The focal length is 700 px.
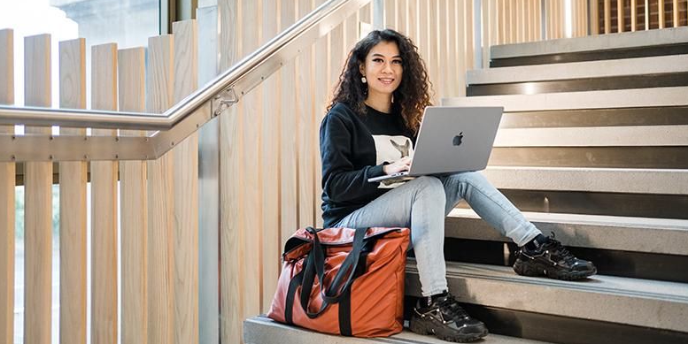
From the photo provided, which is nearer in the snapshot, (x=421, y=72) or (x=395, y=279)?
(x=395, y=279)

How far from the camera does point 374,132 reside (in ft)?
7.27

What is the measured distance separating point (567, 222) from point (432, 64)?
50.4 inches

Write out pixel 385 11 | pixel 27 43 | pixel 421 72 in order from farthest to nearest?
pixel 385 11 > pixel 421 72 > pixel 27 43

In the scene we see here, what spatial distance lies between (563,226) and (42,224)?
56.2 inches

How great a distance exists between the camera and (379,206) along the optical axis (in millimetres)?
1994

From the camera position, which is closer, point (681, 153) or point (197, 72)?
point (197, 72)

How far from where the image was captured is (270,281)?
222cm

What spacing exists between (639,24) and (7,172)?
6.11 meters

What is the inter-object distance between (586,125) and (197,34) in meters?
1.60

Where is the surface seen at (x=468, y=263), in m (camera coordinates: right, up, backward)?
(0.40, -0.29, -2.27)

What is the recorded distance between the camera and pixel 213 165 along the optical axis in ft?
6.99

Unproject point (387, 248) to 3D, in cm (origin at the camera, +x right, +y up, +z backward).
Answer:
(11, -20, -182)

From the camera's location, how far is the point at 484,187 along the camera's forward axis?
2070 mm

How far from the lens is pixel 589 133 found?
8.67 ft

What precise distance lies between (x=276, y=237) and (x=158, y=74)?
0.67m

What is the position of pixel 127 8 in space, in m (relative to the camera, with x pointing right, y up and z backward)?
(-0.75, 0.57, -2.44)

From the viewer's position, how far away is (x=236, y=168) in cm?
211

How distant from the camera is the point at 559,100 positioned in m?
2.88

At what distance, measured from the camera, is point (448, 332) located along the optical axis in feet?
5.81

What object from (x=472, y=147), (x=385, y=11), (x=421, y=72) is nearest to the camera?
(x=472, y=147)

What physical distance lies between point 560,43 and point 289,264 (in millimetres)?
2110

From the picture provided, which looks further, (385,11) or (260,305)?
(385,11)
